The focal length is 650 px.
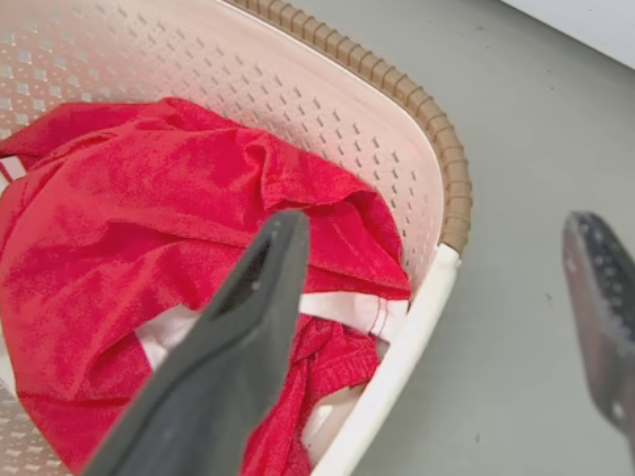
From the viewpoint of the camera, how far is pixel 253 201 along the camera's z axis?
0.36m

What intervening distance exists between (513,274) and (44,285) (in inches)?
10.69

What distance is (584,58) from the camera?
1.525ft

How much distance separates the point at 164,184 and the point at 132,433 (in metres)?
0.29

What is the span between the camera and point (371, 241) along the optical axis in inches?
14.43

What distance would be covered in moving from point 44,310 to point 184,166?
0.10 metres

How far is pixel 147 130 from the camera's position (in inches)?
14.58

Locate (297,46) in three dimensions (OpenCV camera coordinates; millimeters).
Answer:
(-10, -92, 309)

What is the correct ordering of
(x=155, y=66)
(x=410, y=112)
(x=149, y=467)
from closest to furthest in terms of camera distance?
(x=149, y=467)
(x=410, y=112)
(x=155, y=66)

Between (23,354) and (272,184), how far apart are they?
0.14 meters

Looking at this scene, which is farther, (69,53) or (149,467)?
(69,53)

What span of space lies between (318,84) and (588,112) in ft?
0.77

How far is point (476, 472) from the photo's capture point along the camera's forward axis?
0.38 metres

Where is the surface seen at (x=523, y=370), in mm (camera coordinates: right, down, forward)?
(127, 82, 394)

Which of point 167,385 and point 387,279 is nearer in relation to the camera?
point 167,385

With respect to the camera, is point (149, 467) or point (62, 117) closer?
point (149, 467)

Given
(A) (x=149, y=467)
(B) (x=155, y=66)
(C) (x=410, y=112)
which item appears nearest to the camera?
(A) (x=149, y=467)

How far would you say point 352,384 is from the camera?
1.133 feet

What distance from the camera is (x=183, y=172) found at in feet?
1.17

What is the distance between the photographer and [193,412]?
0.269 feet

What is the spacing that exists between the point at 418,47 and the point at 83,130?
0.793 feet

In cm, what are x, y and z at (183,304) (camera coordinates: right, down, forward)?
(-6.6, 3.2, 33.8)

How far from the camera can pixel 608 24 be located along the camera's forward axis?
401 millimetres
